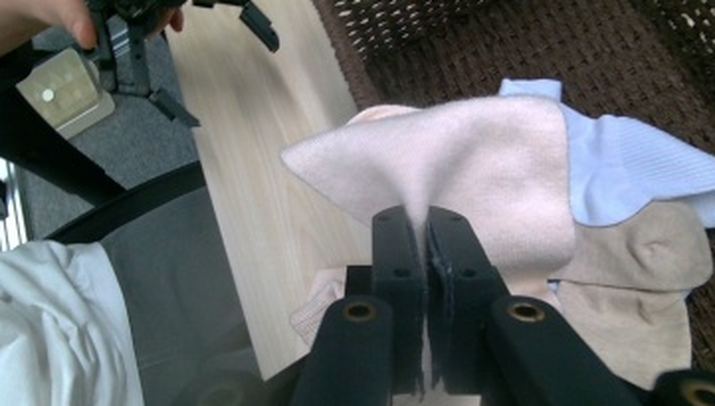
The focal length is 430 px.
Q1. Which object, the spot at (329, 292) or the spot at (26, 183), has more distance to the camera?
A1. the spot at (26, 183)

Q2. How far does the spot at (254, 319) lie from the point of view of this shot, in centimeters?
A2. 35.1 centimetres

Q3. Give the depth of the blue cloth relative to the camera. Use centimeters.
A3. 28.7 centimetres

